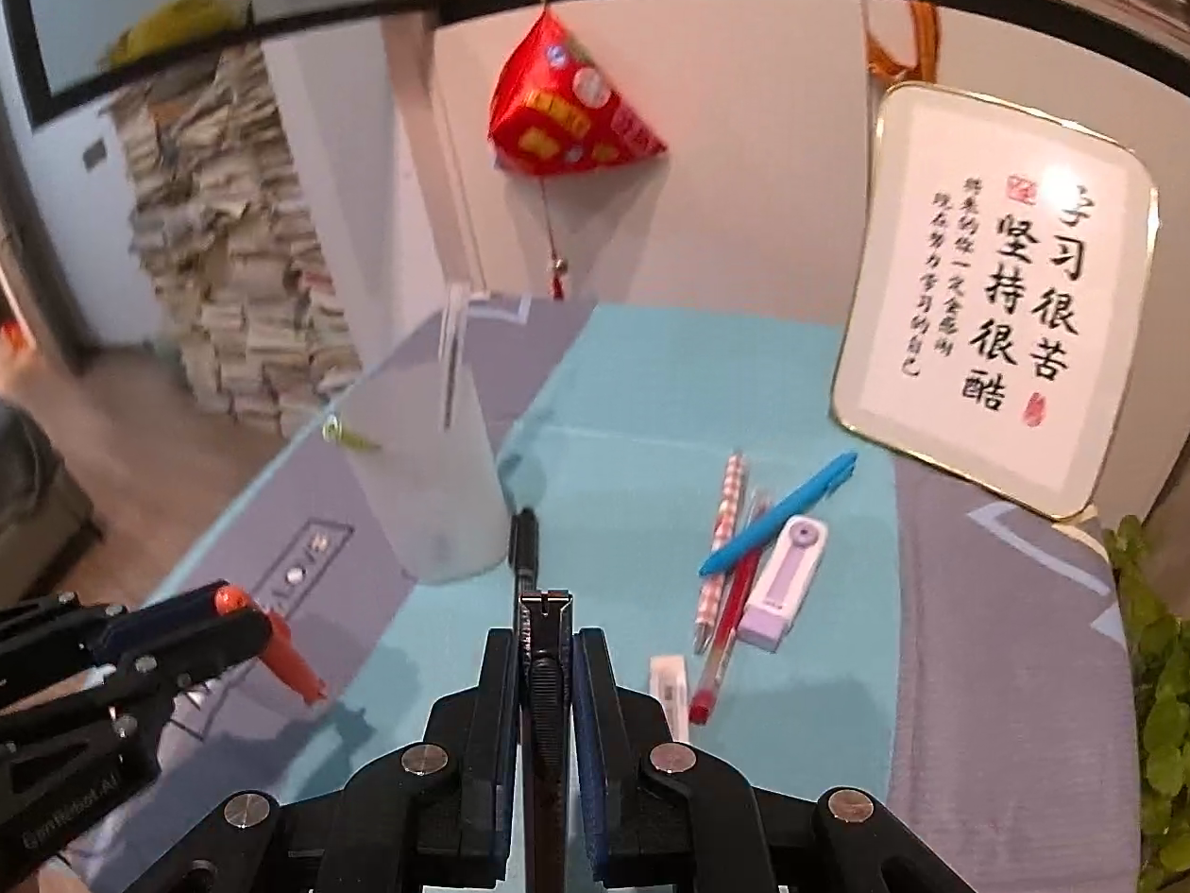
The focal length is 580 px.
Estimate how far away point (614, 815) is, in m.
0.07
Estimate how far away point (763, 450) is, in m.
0.34
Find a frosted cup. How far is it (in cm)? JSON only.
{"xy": [430, 483], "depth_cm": 26.1}
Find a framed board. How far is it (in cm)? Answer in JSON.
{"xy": [1011, 227], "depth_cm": 23.0}
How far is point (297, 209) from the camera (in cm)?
88.5
